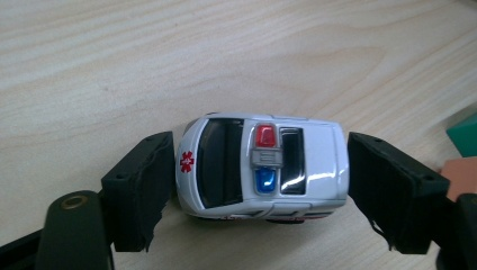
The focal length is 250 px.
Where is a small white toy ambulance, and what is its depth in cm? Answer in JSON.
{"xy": [262, 168], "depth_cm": 7.0}
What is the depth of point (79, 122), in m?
0.107
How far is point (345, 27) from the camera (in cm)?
13.8
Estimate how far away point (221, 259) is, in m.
0.103
